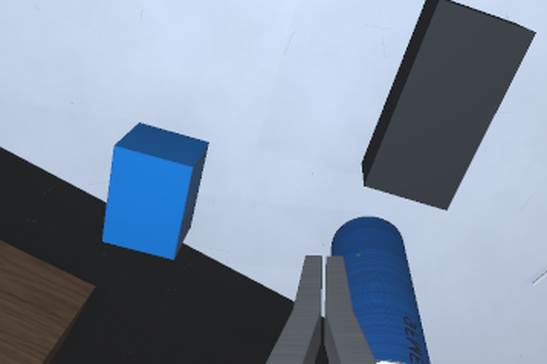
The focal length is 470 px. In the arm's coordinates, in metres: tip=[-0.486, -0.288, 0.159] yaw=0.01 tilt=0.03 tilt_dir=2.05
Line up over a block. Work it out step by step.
Block: at (442, 101)
Going straight down, the gripper lands at: (331, 89)
Gap right in the picture ≈ 0.063 m
Gap up in the picture ≈ 0.004 m
Picture right, in the arm's axes = (cos(yaw), sin(yaw)) = (cos(0.01), sin(0.01)) = (1.000, 0.010)
Picture up, in the arm's axes = (-sin(yaw), cos(yaw)) = (-0.010, 1.000)
Move = gap right · picture right + gap up · picture up = 0.063 · (1.000, 0.010) + 0.004 · (-0.010, 1.000) = (0.063, 0.005) m
Target = tip + move = (-0.486, -0.288) + (0.063, 0.005) = (-0.423, -0.283) m
Length of the move = √(0.063² + 0.005²) = 0.063 m
Lined up already (within 0.02 m)? 0.063 ≥ 0.02, so no
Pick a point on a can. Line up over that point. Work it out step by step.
Can: at (387, 316)
Going straight down, the gripper lands at: (331, 89)
Gap right in the picture ≈ 0.032 m
Gap up in the picture ≈ -0.091 m
Picture right, in the arm's axes = (cos(yaw), sin(yaw)) = (cos(0.01), sin(0.01)) = (1.000, 0.010)
Picture up, in the arm's axes = (-sin(yaw), cos(yaw)) = (-0.010, 1.000)
Move = gap right · picture right + gap up · picture up = 0.032 · (1.000, 0.010) + (-0.091) · (-0.010, 1.000) = (0.033, -0.091) m
Target = tip + move = (-0.486, -0.288) + (0.033, -0.091) = (-0.453, -0.379) m
Length of the move = √(0.033² + (-0.091)²) = 0.097 m
Lined up already (within 0.02 m)? 0.097 ≥ 0.02, so no
